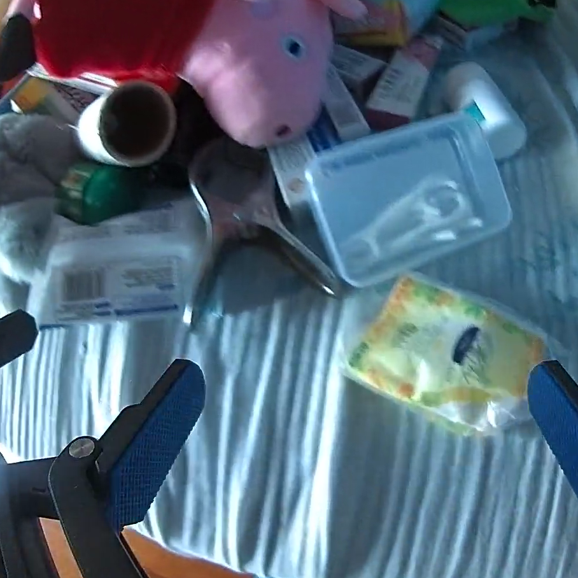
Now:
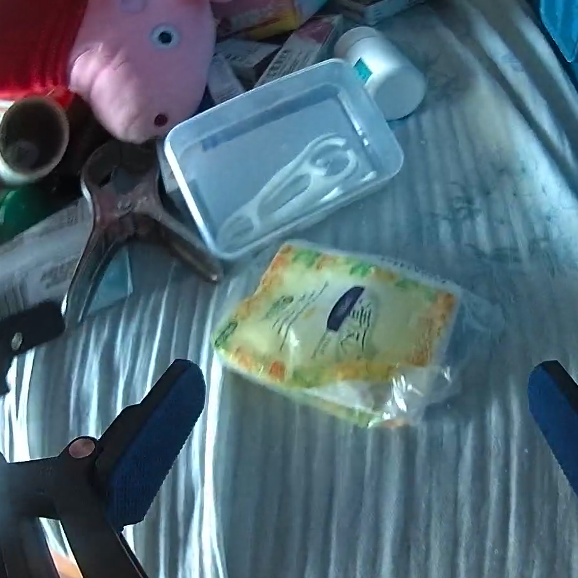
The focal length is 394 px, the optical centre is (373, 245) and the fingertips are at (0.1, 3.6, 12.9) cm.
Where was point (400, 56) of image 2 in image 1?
[507, 105]
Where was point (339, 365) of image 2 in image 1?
[456, 390]
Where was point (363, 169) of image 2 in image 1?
[468, 213]
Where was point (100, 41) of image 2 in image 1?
[226, 41]
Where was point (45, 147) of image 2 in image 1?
[148, 134]
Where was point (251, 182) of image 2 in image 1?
[369, 209]
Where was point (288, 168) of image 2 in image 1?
[404, 201]
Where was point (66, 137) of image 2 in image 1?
[172, 127]
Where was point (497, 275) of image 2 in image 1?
[568, 321]
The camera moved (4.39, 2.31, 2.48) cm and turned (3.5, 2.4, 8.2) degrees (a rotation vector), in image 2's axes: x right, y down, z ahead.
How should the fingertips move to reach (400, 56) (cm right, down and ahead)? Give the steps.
Same point in image 1: (507, 105)
Lens distortion: too large to triangulate
Depth ≈ 19.3 cm
Right of the camera ≈ 1.4 cm
Down from the camera ≈ -10.1 cm
Offset = (right, down, depth) - fingertips = (1.4, -10.1, 19.3) - (0.1, 3.6, 12.9) = (1.3, -13.7, 6.4) cm
Between the fingers? no
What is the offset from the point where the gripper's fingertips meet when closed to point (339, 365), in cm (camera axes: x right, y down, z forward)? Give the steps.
Same point in image 1: (456, 390)
Lens distortion: too large to triangulate
Depth ≈ 12.0 cm
Right of the camera ≈ -1.1 cm
Down from the camera ≈ 3.8 cm
Offset = (right, down, depth) - fingertips = (-1.1, 3.8, 12.0) - (0.1, 3.6, 12.9) = (-1.2, 0.2, -0.9) cm
Between the fingers? yes
